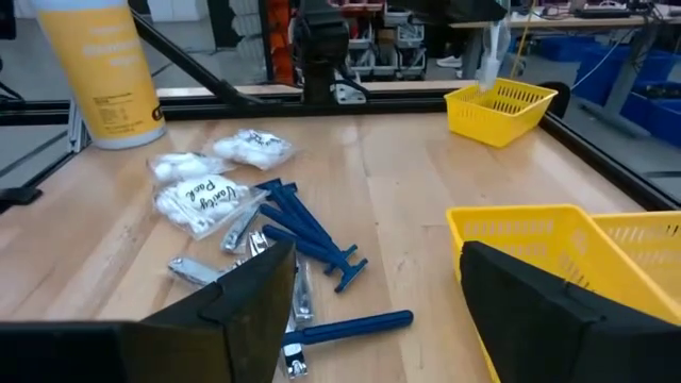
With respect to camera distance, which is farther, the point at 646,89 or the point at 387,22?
the point at 646,89

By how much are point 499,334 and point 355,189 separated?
0.337 m

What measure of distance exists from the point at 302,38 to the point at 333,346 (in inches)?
18.01

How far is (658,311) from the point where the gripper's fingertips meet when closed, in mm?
213

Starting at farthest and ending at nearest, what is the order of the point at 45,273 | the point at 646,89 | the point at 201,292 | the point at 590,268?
the point at 646,89 → the point at 45,273 → the point at 590,268 → the point at 201,292

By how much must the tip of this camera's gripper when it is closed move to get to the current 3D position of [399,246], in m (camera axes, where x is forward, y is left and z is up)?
(0.226, -0.045, -0.033)

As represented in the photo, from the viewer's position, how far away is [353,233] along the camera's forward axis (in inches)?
13.86

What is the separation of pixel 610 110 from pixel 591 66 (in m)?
0.476

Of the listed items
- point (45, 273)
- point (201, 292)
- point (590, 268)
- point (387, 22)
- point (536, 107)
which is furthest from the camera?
point (387, 22)

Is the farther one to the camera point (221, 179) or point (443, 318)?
point (221, 179)

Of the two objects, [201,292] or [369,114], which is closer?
[201,292]

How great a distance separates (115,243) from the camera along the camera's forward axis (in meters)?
0.343

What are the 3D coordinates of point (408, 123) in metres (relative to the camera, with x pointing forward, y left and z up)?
(0.578, -0.111, 0.116)

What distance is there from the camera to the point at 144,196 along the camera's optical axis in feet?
1.353

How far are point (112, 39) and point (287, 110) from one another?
0.871ft

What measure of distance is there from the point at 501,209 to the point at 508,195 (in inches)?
5.29

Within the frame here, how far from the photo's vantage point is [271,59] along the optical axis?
2.626m

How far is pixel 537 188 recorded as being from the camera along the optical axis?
41.3 cm

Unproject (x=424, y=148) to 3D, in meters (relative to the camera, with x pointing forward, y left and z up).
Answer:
(0.504, -0.120, 0.065)

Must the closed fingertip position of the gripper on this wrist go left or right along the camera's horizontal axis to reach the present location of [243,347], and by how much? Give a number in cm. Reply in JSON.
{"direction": "left", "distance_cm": 2.9}

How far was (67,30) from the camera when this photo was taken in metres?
0.419

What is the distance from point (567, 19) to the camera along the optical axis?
201.6 cm

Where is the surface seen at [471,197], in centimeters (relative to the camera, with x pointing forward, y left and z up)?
(40.0, -15.1, -0.5)

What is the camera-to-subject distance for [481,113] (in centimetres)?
48.7

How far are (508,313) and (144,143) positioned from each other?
0.564 metres

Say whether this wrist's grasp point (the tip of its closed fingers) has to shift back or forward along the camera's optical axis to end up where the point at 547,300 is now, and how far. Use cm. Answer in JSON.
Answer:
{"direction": "back", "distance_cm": 4.3}

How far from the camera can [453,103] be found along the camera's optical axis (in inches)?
20.21
